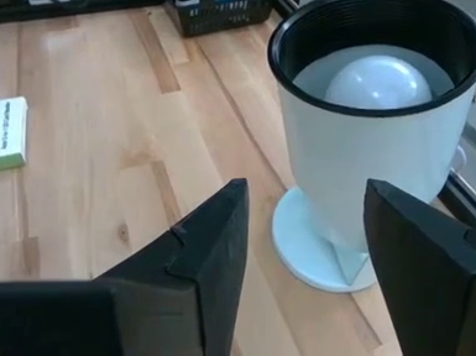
> How far away does the jar at (378,134) sit from the point where this was shot? No need to be exact.
Approximately 7 inches.
> left or right for the jar at (378,134)
Right.
